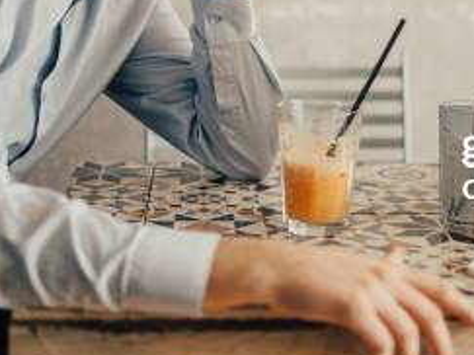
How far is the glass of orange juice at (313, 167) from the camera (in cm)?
134.2
